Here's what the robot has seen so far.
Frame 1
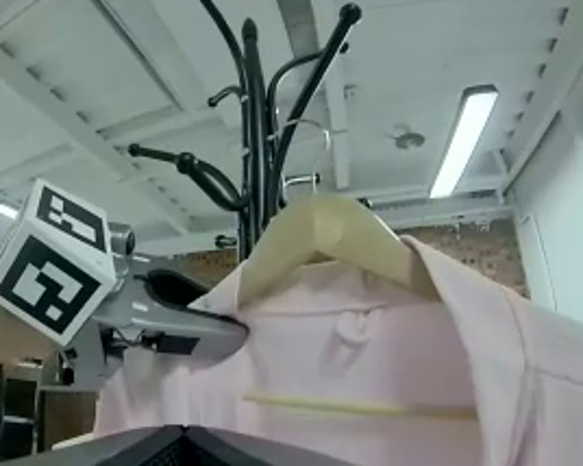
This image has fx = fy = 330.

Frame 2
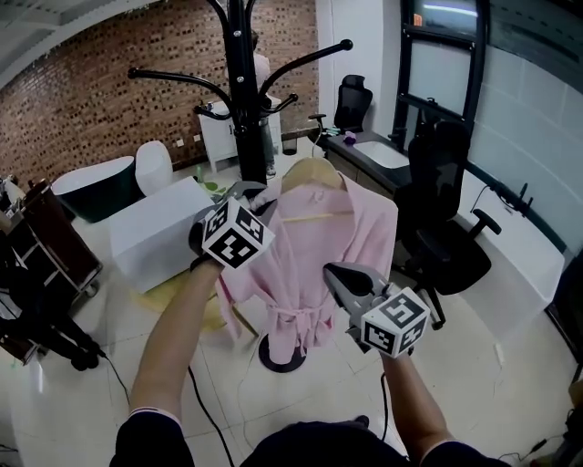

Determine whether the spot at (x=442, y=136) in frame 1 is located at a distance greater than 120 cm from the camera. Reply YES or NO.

YES

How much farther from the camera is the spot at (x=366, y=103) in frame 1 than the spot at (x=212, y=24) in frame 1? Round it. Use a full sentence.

The front-to-back separation from the spot at (x=212, y=24) in frame 1 back to the spot at (x=366, y=103) in frame 1 is 106 cm.

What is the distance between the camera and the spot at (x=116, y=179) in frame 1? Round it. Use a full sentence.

The z-distance from the camera to the spot at (x=116, y=179) in frame 1 is 257 cm.

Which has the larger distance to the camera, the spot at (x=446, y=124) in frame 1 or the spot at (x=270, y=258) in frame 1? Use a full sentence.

Between the spot at (x=270, y=258) in frame 1 and the spot at (x=446, y=124) in frame 1, the one that lies farther from the camera is the spot at (x=446, y=124) in frame 1.

